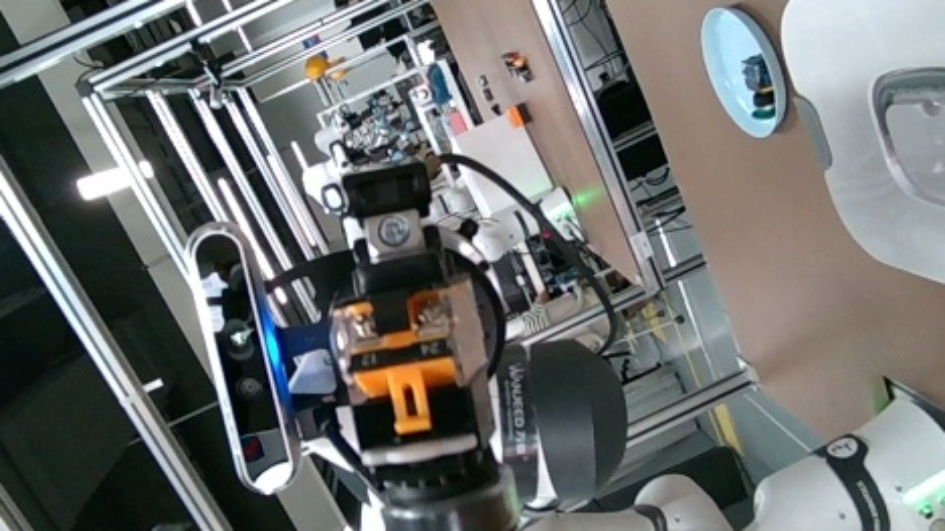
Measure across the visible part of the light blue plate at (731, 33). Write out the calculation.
Physical size ~ 17.9 cm
Opposite edges: (721, 8), (768, 135)
Apparent size = sqrt((768 - 721)**2 + (135 - 8)**2) = 135 px
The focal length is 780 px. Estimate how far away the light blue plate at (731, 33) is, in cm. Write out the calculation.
Distance = focal length * physical size / apparent size = 780 * 17.9 / 135 = 103.4 cm
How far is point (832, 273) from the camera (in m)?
1.100
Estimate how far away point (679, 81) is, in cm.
133.6
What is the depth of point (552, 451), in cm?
51.4
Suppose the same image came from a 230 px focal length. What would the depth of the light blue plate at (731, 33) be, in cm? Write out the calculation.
Distance = focal length * physical size / apparent size = 230 * 17.9 / 135 = 30.5 cm
